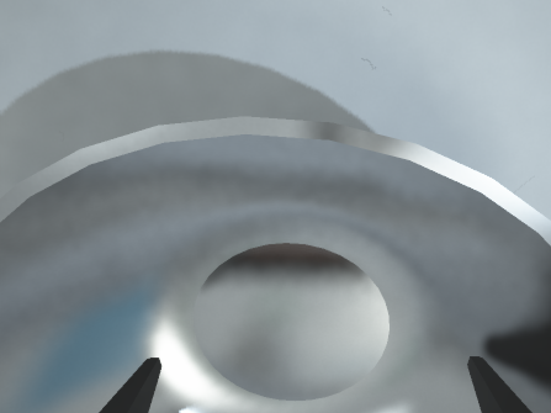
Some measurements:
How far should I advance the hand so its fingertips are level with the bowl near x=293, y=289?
0.8 in
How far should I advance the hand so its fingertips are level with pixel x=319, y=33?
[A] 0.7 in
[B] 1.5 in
B
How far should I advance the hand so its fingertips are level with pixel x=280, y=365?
0.6 in
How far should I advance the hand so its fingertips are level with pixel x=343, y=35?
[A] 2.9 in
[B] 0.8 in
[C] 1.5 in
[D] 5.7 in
C
